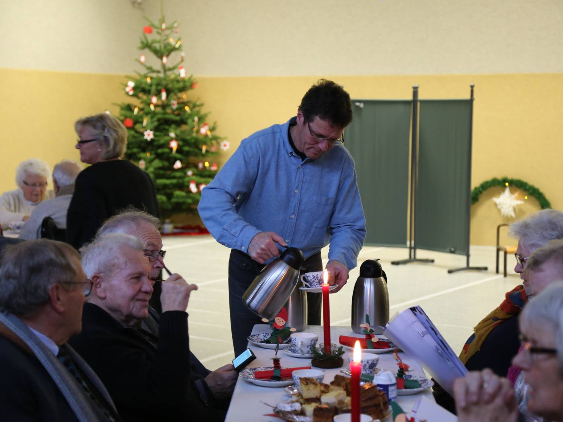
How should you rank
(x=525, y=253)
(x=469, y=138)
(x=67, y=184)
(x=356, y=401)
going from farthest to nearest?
(x=469, y=138)
(x=67, y=184)
(x=525, y=253)
(x=356, y=401)

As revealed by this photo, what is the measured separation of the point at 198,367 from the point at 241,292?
1.50 ft

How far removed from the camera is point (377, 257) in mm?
9351

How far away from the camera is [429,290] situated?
23.5ft

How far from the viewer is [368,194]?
9.24 meters

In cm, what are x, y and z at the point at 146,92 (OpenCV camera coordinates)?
(-228, -200, 1133)

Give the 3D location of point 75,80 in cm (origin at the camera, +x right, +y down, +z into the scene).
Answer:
(-349, -222, 1137)

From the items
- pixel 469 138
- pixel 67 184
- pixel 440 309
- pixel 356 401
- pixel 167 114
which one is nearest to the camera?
pixel 356 401

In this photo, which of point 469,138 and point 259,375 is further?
point 469,138

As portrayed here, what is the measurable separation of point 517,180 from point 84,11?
7.66 meters

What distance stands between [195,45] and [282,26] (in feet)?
5.42

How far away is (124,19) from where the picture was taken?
1190cm

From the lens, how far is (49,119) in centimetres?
1114

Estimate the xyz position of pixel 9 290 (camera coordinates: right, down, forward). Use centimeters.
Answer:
(-68, 20, 169)

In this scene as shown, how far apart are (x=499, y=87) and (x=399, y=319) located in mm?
9533

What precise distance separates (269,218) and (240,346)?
23.3 inches

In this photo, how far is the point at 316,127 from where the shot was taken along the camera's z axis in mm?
2719

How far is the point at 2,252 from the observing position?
1.89 metres

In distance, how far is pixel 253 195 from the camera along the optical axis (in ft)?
10.00

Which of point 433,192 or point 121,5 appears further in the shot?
point 121,5

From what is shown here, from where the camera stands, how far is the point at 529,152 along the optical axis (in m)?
10.4

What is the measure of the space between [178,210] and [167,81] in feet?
7.13

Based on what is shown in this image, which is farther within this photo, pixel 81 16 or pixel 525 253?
pixel 81 16
